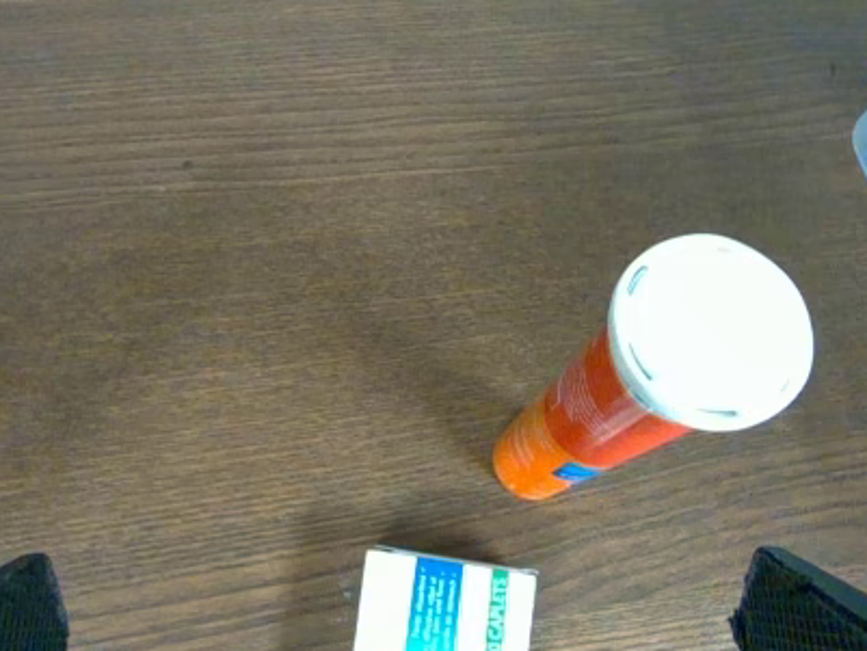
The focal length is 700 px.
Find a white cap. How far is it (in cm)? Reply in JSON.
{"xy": [712, 338], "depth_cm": 11.6}
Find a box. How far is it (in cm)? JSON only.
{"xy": [442, 641], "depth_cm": 19.9}
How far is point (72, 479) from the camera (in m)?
0.235
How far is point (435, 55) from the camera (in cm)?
30.2
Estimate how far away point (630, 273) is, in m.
0.120
